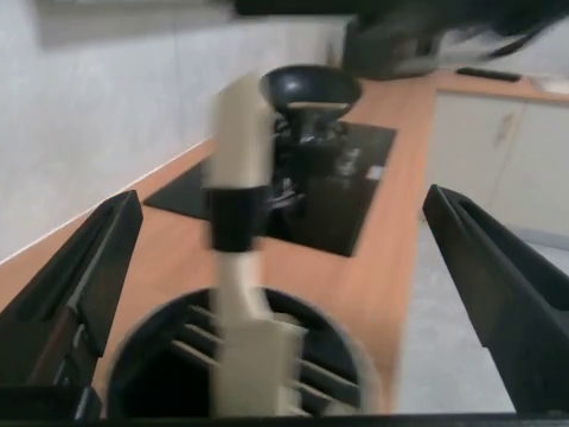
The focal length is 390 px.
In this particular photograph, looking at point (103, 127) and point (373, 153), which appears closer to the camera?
point (103, 127)

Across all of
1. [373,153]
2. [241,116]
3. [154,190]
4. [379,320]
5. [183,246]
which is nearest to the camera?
[241,116]

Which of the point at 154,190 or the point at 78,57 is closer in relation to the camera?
the point at 78,57

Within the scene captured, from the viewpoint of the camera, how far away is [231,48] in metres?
1.015

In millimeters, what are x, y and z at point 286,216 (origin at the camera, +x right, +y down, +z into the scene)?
(1, 5, 719)

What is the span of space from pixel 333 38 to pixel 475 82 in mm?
661

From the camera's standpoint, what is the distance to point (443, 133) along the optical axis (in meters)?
1.785

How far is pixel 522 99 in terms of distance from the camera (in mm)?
1629

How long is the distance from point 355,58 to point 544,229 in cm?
115.3

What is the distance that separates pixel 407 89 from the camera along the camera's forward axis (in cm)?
160.4

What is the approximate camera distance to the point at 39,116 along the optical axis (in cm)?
56.2

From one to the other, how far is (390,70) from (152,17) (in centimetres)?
123.9

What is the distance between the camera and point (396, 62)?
1.727 m

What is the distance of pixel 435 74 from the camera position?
186.1 centimetres

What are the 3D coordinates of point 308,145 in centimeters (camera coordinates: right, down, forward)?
(5.5, -16.3, 93.3)

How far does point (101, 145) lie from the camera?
0.685 metres

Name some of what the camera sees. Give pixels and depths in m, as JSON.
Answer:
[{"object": "utensil", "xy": [238, 237], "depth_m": 0.199}, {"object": "holder", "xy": [352, 356], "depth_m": 0.230}, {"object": "dark pan", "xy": [311, 89], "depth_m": 1.169}]

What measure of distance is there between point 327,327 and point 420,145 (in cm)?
92.5
